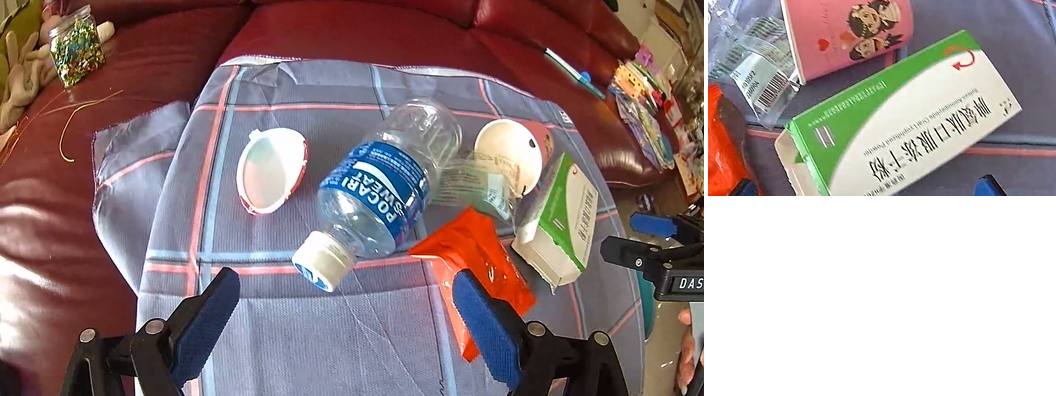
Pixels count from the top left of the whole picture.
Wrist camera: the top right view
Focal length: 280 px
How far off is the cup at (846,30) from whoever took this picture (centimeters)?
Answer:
17.2 centimeters, roughly.
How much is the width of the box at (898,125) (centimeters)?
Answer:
I'd say 7.2 centimeters.
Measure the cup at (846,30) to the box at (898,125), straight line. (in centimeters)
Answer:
About 6.8 centimeters.
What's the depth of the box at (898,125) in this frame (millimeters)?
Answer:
169 millimeters from the camera.
